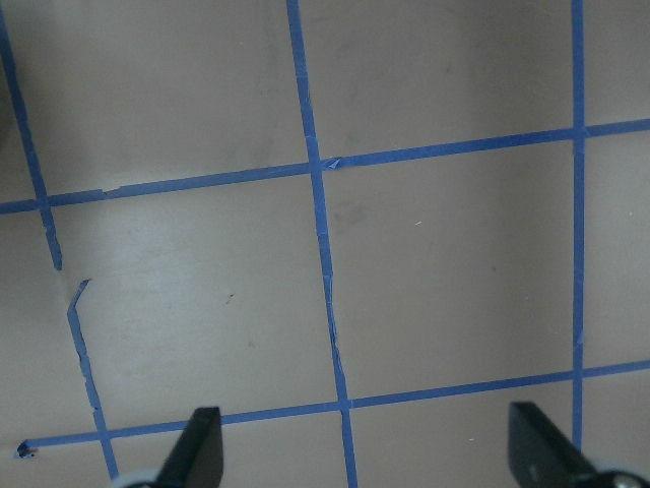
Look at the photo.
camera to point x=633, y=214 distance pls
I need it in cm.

44 centimetres

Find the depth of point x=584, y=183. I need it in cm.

43 centimetres

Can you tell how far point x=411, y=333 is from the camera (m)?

0.46 metres

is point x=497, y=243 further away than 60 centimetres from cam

no

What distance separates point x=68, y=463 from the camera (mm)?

482 millimetres

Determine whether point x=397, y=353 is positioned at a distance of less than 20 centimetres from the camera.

no

